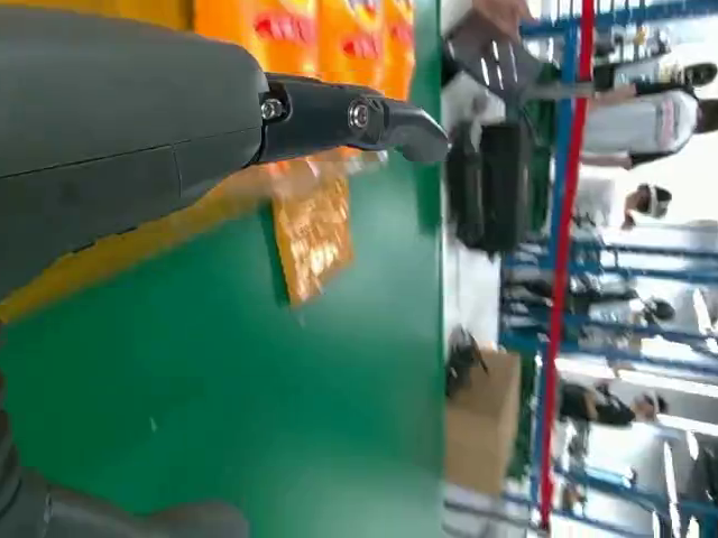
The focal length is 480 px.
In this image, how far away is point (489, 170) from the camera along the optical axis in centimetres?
84.7

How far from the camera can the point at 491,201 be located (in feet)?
2.830

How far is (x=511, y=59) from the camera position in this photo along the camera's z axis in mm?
774

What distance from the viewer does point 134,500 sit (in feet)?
0.960
